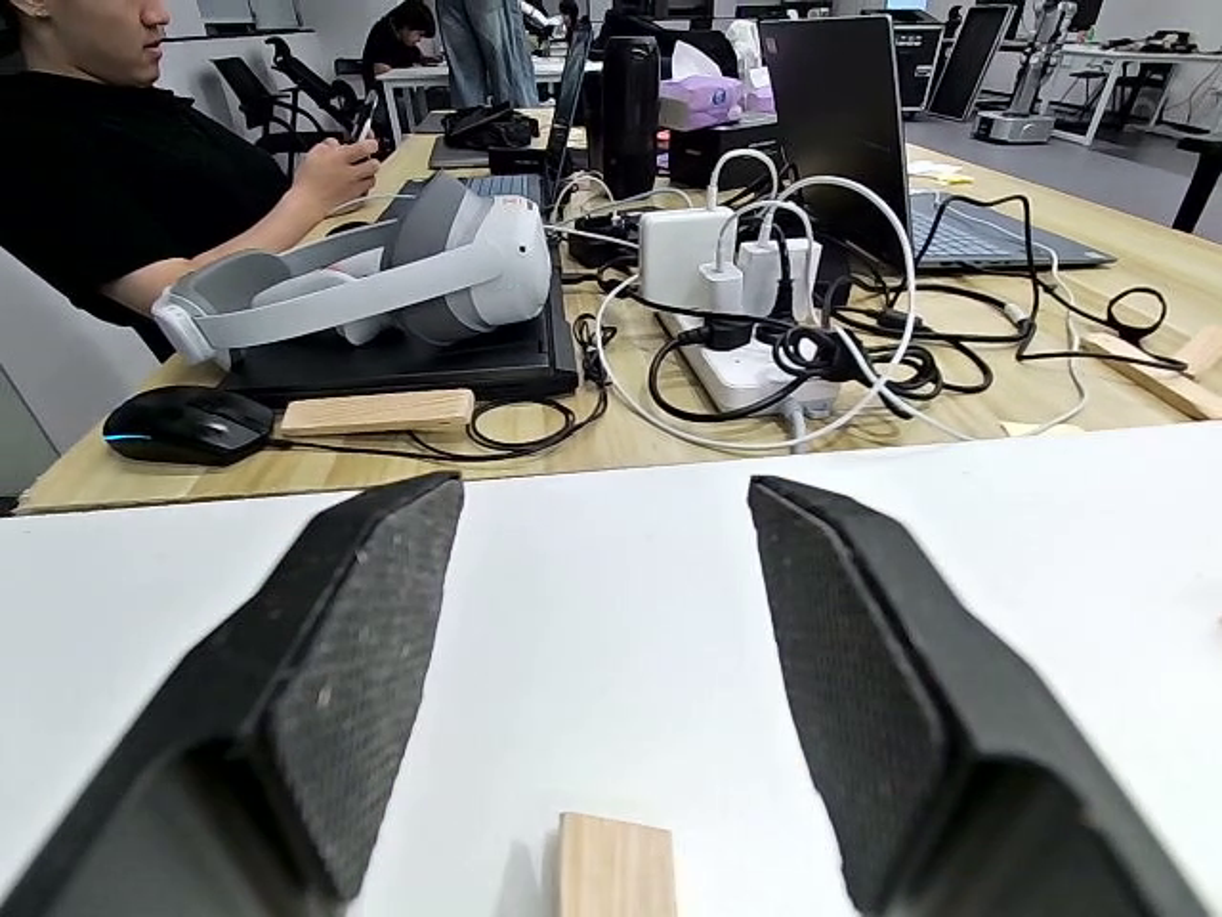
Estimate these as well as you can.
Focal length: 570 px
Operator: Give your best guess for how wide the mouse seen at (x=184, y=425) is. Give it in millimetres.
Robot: 51 mm
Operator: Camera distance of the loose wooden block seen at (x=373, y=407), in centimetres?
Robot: 36.8 cm
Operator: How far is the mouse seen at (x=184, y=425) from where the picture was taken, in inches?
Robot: 13.7 in
